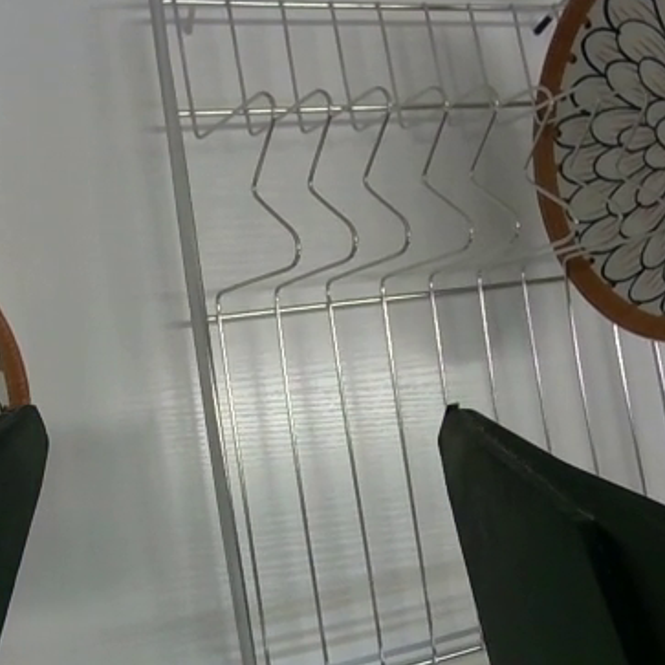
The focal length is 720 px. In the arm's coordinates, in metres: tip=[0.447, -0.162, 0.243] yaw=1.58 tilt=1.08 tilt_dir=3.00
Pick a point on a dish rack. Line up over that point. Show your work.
Dish rack: pixel (356, 103)
Where the gripper would land: (132, 448)
Gap right in the picture ~ 0.122 m
Gap up in the picture ~ 0.198 m
Picture right, in the arm's axes = (cos(yaw), sin(yaw)) = (cos(1.58), sin(1.58)) = (-0.009, 1.000)
Picture up, in the arm's axes = (-sin(yaw), cos(yaw)) = (-1.000, -0.009)
Move = gap right * picture right + gap up * picture up = 0.122 * (-0.009, 1.000) + 0.198 * (-1.000, -0.009) = (-0.199, 0.120) m
New position = tip + move = (0.447, -0.162) + (-0.199, 0.120) = (0.248, -0.042) m
Distance to move = sqrt((-0.199)**2 + 0.120**2) = 0.232 m
Lined up already (within 0.02 m)? 0.232 >= 0.02, so no
